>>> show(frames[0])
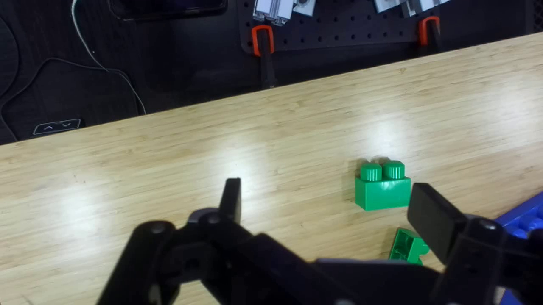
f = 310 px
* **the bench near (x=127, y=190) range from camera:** 39cm
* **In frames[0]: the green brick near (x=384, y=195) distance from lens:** 41cm
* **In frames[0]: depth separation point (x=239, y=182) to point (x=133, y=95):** 92cm
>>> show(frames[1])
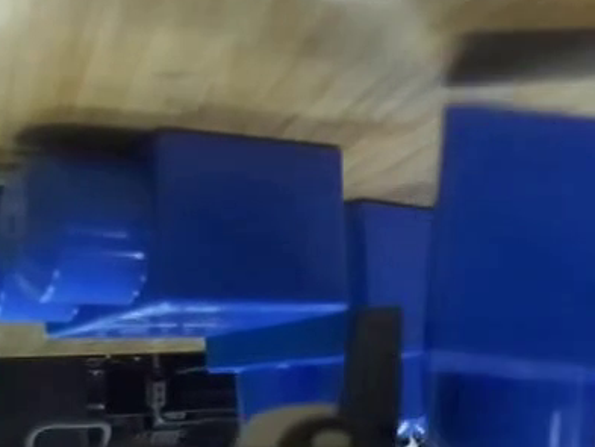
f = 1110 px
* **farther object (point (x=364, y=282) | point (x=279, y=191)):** Point (x=364, y=282)
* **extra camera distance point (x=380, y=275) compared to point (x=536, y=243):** 12cm
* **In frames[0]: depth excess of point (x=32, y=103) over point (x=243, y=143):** 64cm
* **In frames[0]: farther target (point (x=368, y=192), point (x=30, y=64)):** Point (x=30, y=64)
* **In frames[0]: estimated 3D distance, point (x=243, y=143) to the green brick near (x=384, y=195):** 20cm
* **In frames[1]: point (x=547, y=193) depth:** 15cm
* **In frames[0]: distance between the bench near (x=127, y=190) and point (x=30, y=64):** 93cm
